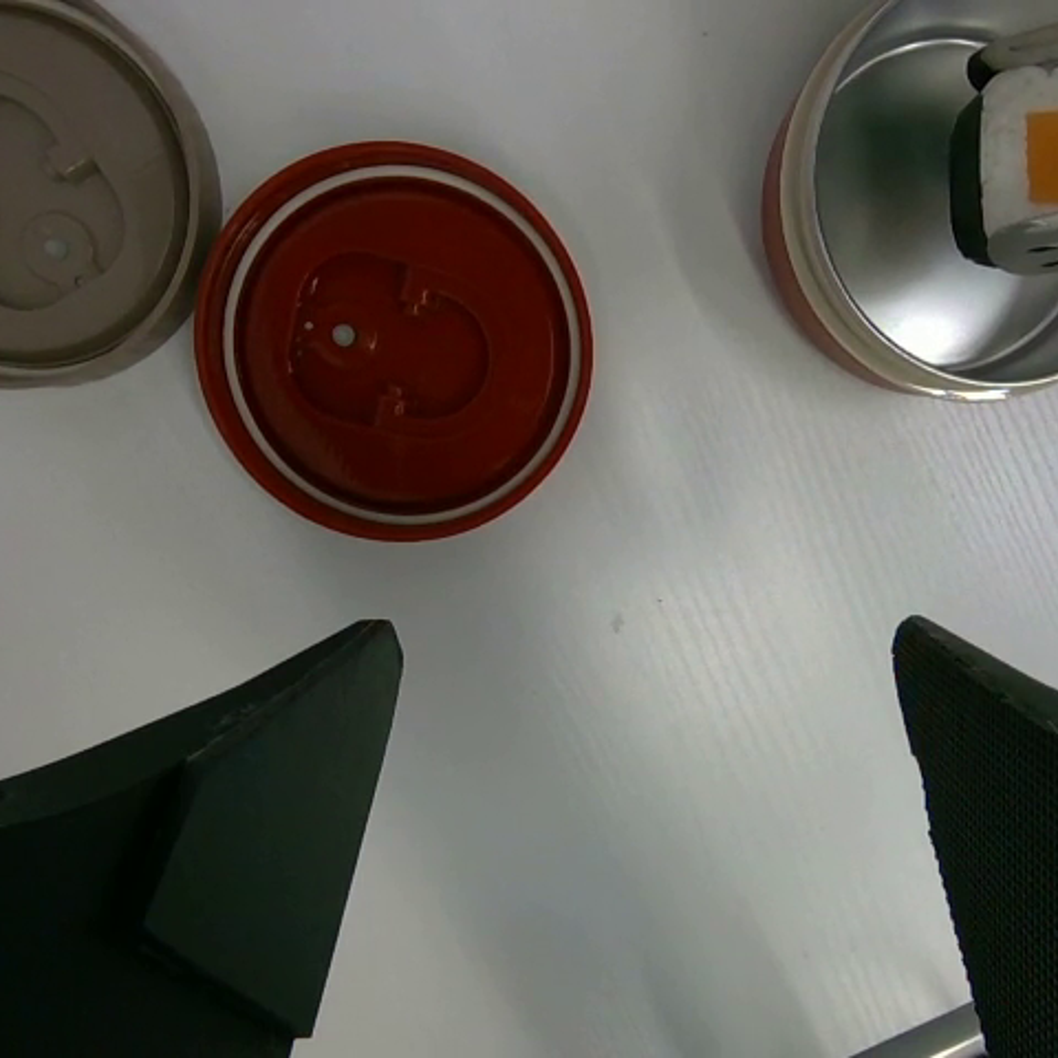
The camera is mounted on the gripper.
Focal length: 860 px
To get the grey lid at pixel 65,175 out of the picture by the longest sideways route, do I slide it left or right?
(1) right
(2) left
(1)
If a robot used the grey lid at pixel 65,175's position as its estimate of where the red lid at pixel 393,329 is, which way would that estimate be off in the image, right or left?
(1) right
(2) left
(2)
